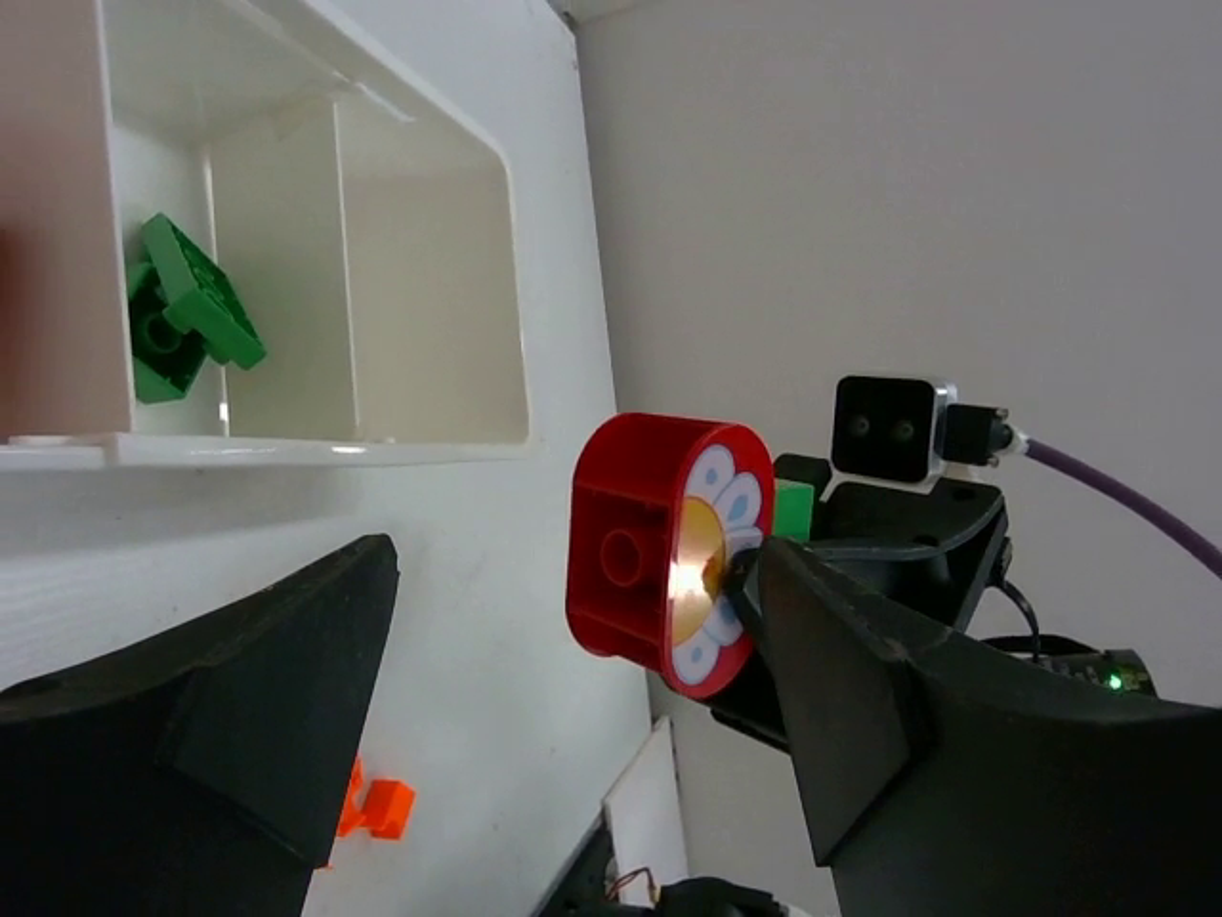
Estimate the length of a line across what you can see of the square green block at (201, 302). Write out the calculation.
True size: about 5.1 cm
Endpoints: (145, 246), (258, 360)
Apparent size = sqrt((258 - 145)^2 + (360 - 246)^2) = 161 px
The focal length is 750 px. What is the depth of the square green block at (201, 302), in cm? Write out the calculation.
Distance = focal length * true size / apparent size = 750 * 5.1 / 161 = 23.8 cm
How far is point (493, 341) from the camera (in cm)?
33.6
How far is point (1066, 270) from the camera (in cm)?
63.2
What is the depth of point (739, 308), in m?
0.72
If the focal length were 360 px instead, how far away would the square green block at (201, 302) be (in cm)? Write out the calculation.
Distance = focal length * true size / apparent size = 360 * 5.1 / 161 = 11.4 cm
